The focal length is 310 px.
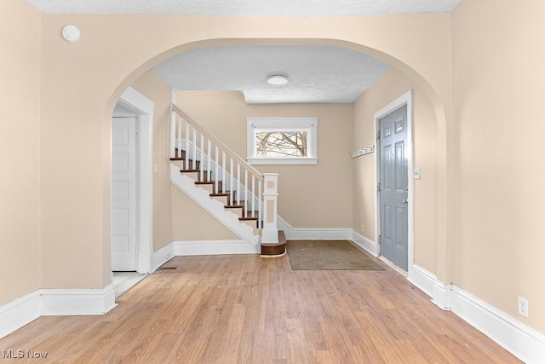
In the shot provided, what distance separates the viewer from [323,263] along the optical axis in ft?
13.7

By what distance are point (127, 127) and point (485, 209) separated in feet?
12.6

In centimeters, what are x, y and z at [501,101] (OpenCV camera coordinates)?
(158, -56, 211)

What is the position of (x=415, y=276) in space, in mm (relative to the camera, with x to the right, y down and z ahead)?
(1548, 1020, 3301)

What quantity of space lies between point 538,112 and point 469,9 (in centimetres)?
116

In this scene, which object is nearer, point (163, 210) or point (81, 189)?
point (81, 189)

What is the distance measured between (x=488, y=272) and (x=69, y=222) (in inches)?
132

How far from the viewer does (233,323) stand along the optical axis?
2.41 meters

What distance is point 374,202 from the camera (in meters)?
4.75

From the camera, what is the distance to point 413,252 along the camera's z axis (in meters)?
3.43

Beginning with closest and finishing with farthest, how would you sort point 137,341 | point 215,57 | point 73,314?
point 137,341, point 73,314, point 215,57

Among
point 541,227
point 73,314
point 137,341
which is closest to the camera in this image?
point 541,227

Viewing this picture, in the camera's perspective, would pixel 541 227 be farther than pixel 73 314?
No

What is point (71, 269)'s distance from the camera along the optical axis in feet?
8.59

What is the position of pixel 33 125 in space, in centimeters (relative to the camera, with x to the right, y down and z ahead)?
(-199, -47, 254)

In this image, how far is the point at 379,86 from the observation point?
448 cm

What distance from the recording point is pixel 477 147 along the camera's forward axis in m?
2.36

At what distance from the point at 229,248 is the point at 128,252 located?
1477 mm

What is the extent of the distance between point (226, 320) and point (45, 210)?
1801 millimetres

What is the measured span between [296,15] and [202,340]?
2.68 meters

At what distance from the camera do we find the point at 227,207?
475 cm

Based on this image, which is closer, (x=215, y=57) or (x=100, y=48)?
(x=100, y=48)

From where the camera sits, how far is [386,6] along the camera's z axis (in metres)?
2.53
